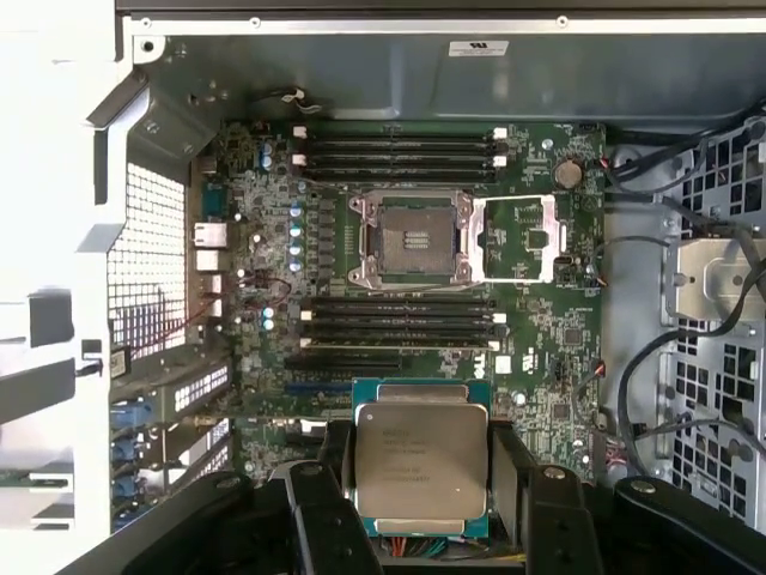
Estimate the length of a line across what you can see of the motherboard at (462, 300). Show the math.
Actual span ≈ 28.9 cm
Opposite edges: (224, 300), (600, 300)
Span in the image = 600 - 224 = 376 px
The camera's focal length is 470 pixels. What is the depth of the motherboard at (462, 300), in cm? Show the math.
Depth = focal length · actual span / span in the image = 470 · 28.9 / 376 = 36.1 cm
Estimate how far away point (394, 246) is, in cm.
36.2
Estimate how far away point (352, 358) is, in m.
0.364
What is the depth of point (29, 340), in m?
0.353
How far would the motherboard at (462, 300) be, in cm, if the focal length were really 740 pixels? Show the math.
Depth = focal length · actual span / span in the image = 740 · 28.9 / 376 = 56.9 cm
